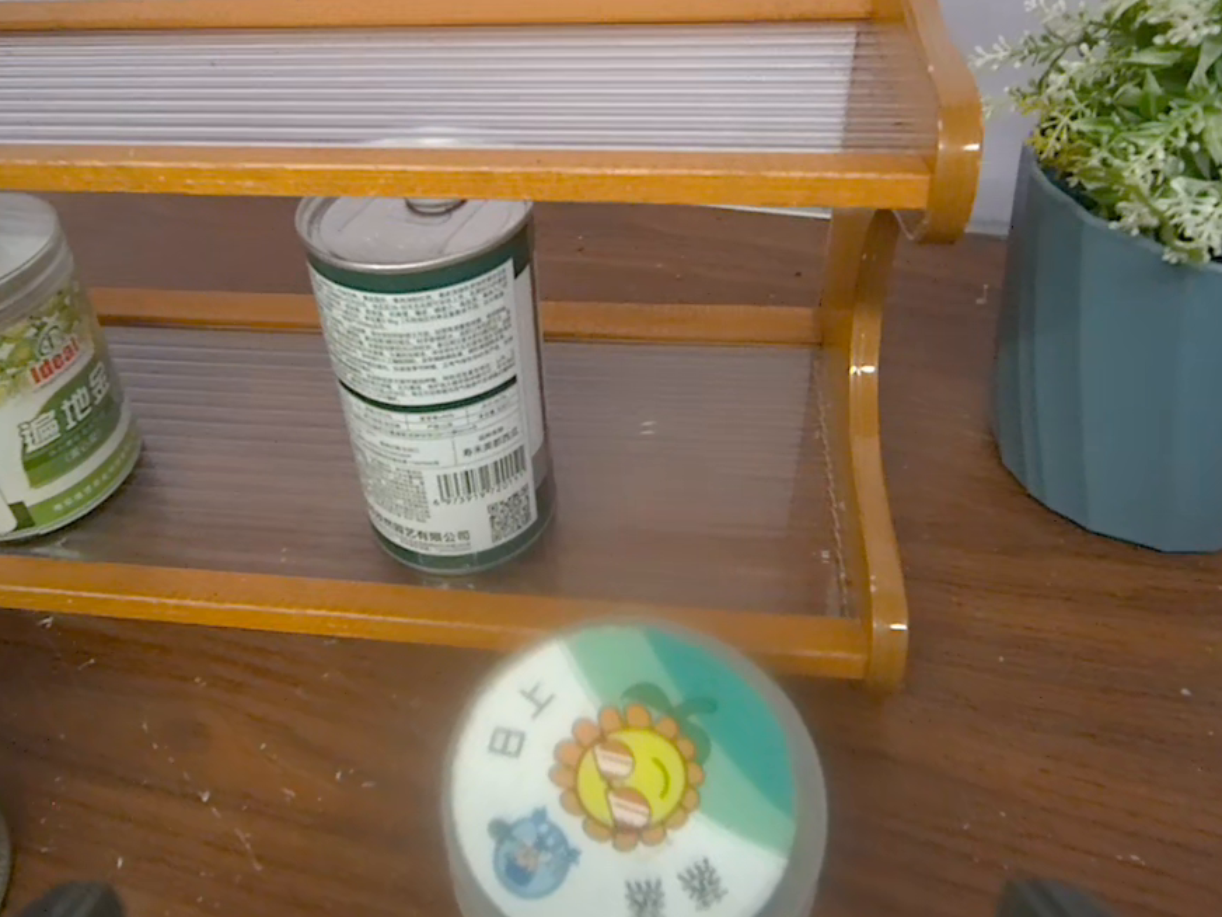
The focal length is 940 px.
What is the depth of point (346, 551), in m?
0.365
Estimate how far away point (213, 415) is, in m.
0.432
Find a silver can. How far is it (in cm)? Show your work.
Location: (428, 383)
Opposite edges: (338, 391), (541, 375)
Apparent span = √((541 − 338)² + (391 − 375)²) = 204 px
Physical span ≈ 6.7 cm
Depth = focal length × physical span ÷ apparent span = 940 × 6.7 ÷ 204 = 30.9 cm
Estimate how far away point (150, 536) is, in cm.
37.5
